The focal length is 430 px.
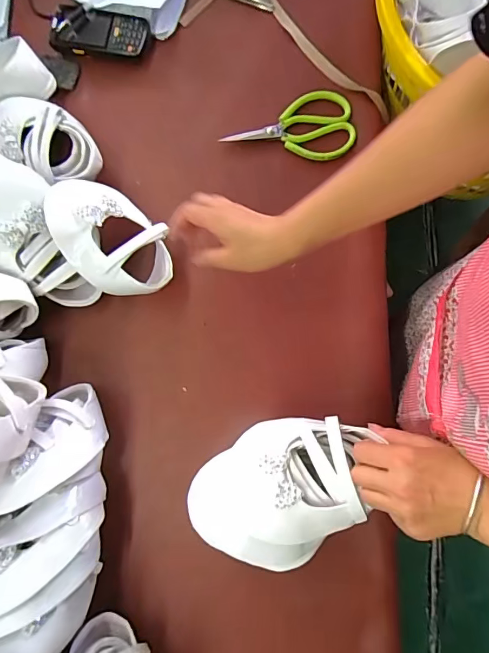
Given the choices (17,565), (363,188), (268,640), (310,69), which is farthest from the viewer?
(310,69)

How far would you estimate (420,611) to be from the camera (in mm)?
1208

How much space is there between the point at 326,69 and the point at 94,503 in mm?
681

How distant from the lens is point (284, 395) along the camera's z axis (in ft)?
1.946

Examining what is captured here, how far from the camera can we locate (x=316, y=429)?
46.1cm

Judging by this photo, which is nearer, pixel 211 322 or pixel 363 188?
pixel 363 188

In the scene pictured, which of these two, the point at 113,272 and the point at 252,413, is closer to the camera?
the point at 113,272

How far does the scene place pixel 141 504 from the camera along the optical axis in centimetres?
58.3

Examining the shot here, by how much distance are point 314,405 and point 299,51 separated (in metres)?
0.527

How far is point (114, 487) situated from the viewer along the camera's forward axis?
0.576 meters

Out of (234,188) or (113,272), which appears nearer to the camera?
(113,272)

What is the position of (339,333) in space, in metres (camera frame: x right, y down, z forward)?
(0.134, 0.010, 0.603)

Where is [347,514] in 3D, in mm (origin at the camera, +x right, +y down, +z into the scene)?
(105, 192, 438)

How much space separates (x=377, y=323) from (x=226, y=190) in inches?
11.55

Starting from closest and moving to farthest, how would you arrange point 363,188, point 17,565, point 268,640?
point 363,188 < point 17,565 < point 268,640

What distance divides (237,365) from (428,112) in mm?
372

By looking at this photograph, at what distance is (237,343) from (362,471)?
252mm

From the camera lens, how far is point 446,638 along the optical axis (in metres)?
1.193

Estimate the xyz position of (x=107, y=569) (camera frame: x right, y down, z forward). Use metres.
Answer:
(-0.175, 0.312, 0.550)

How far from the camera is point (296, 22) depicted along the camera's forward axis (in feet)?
2.266

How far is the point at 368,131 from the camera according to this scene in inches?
24.38

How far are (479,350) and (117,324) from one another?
43.8 cm

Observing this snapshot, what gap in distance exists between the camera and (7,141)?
58.0cm
